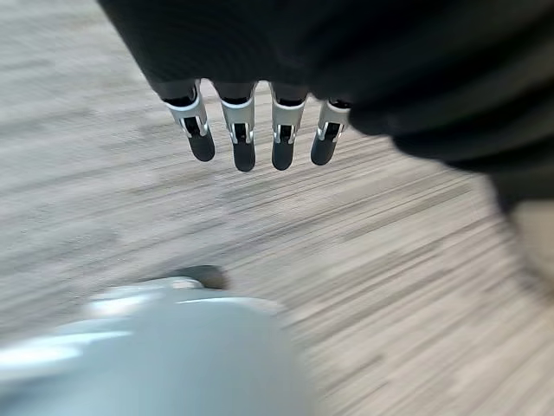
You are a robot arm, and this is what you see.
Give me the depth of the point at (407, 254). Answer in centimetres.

I'd say 63.0 centimetres.

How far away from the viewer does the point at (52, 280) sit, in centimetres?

44.1 centimetres.

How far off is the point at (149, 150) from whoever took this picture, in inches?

Approximately 20.1 inches.

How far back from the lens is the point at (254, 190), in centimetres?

Somewhere near 55.2 centimetres.

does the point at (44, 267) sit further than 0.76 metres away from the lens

no

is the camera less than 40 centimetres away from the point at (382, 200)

no

